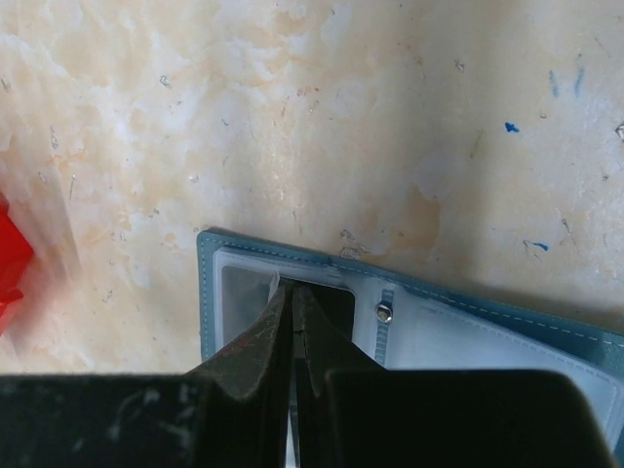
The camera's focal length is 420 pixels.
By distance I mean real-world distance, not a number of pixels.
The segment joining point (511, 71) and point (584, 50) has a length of 0.6 in.
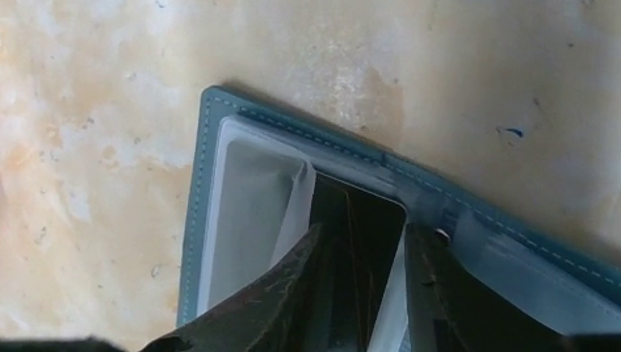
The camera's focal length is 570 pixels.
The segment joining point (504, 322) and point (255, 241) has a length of 4.4 in.
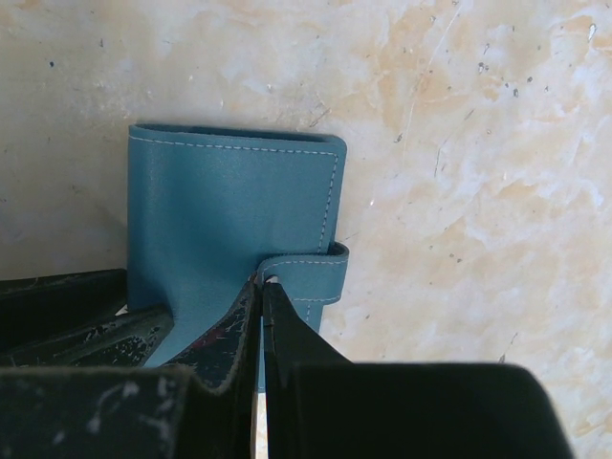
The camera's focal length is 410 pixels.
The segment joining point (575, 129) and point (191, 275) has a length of 7.1 in.
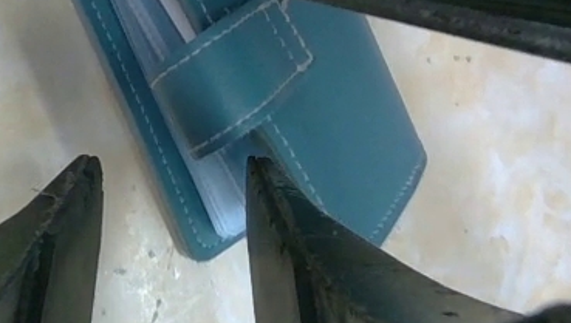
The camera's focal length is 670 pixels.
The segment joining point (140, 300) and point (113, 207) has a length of 1.0 in.
